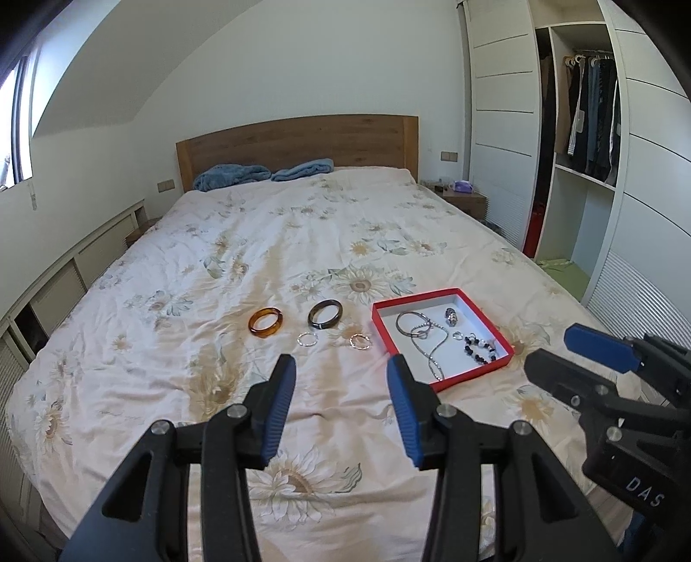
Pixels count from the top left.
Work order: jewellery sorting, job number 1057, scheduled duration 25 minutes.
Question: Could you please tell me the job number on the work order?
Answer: Job number 1057

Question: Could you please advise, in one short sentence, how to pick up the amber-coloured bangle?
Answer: Grip it gently by its rim and avoid squeezing hard, as it may crack.

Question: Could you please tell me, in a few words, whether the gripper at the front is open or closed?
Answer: It is open.

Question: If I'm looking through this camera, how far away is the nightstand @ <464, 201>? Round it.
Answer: 177 centimeters

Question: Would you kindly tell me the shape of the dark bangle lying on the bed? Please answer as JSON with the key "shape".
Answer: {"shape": "ring"}

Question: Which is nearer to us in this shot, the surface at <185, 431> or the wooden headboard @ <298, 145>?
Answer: the surface at <185, 431>

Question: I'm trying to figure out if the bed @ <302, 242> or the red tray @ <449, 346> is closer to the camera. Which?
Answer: the red tray

